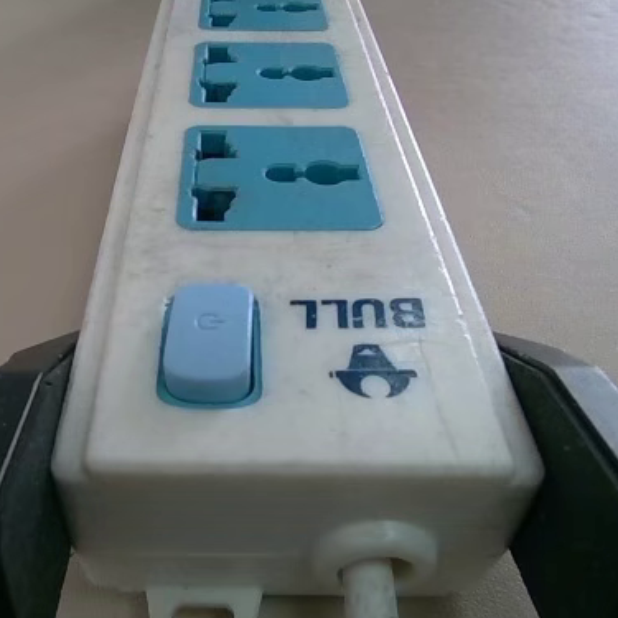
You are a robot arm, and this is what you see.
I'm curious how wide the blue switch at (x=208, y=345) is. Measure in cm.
Approximately 1.1 centimetres.

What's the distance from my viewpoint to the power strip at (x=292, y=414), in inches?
About 3.0 inches from the camera.

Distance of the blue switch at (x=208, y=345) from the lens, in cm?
Its depth is about 7.9 centimetres.

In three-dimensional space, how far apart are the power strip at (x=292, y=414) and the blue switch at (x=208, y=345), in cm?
Looks like 1.3 centimetres.

